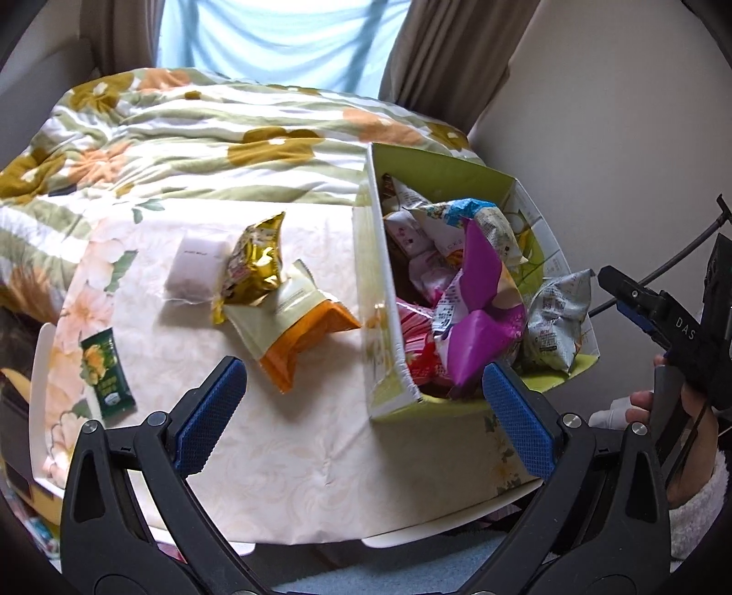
Input: is pixel <487, 335> nearer to camera compared to pixel <527, 364>
True or false?
Output: true
Input: is pixel <286, 125> nearer to camera compared to pixel <476, 370>
True or false?
Output: false
Input: is pixel <242, 138> nearer to camera compared to pixel <296, 400>
True or false?
Output: false
Input: Measure how far pixel <527, 364> and pixel <242, 138> are from each other.
Output: 37.7 inches
Input: How far off is pixel <296, 400> from pixel <485, 149>?
Output: 56.3 inches
Input: Tell me how far into the scene pixel <485, 149> sits, measured from the camera.
Output: 49.0 inches
